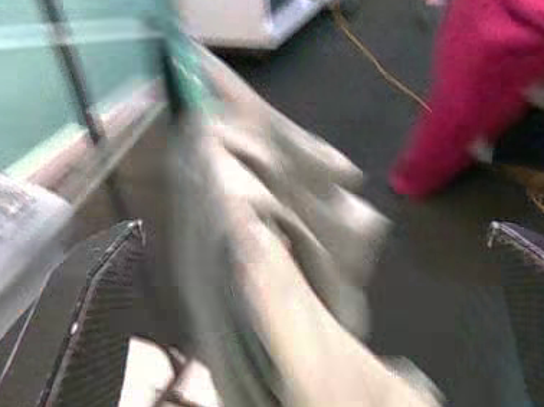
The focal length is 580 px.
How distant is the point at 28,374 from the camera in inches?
2.89

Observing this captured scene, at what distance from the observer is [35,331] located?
0.257 ft

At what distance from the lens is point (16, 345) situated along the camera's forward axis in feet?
0.25

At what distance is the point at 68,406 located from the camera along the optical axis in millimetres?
77

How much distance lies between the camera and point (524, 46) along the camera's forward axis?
108.8 centimetres

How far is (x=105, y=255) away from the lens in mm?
92

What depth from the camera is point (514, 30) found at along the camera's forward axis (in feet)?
3.58
